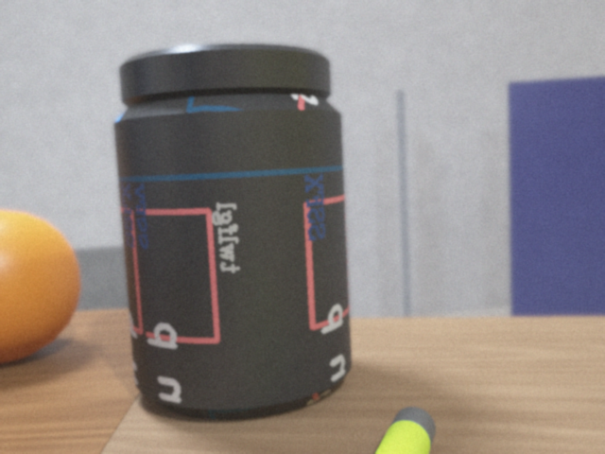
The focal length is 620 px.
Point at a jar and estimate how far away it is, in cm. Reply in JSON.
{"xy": [233, 228], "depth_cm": 18.3}
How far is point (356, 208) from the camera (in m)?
3.762
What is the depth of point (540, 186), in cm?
278.8
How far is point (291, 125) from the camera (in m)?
0.186
